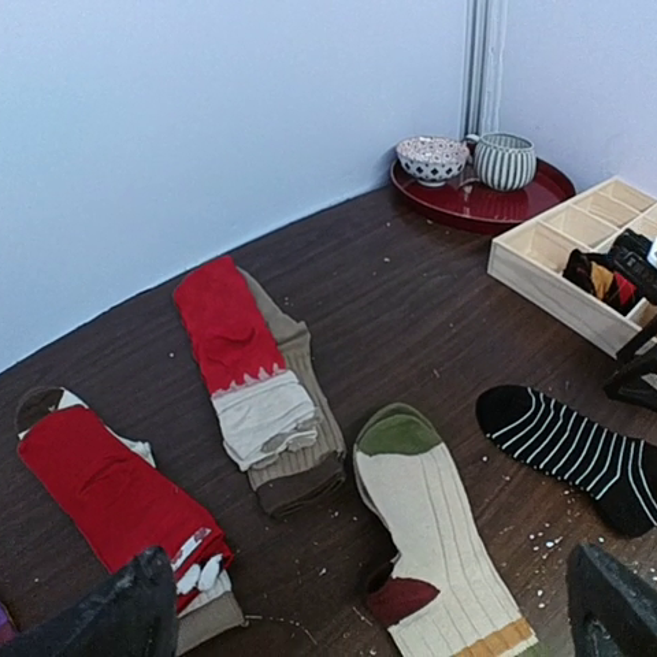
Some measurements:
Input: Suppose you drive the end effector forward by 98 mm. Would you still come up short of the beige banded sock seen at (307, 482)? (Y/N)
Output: Y
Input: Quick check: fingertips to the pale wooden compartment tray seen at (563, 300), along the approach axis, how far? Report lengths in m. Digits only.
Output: 0.383
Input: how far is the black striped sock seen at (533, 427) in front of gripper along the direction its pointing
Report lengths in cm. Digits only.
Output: 25.1
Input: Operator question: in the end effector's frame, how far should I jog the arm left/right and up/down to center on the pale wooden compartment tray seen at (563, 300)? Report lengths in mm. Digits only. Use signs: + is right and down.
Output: (205, 69)
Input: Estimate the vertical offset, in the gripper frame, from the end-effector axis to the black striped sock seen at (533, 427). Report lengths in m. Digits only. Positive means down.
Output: 0.140
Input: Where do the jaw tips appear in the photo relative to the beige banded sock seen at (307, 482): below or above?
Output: below
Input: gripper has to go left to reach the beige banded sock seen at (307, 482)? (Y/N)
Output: Y
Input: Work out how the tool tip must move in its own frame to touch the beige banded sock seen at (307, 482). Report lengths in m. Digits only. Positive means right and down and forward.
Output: (-0.050, 0.155, 0.200)
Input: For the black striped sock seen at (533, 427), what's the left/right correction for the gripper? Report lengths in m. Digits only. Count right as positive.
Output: 0.139
